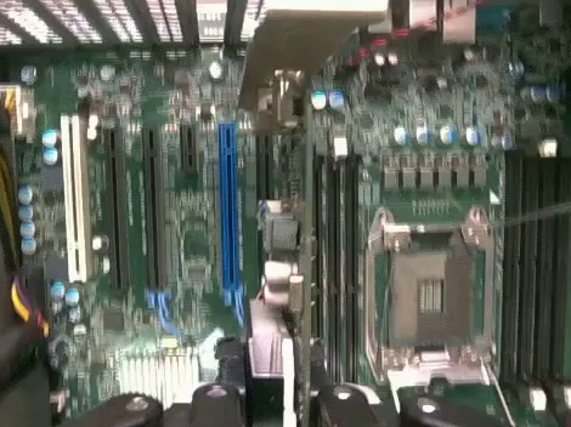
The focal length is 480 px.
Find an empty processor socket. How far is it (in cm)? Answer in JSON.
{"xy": [427, 290], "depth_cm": 27.5}
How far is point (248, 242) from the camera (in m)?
0.267
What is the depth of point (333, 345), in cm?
27.3
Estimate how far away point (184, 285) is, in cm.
26.7
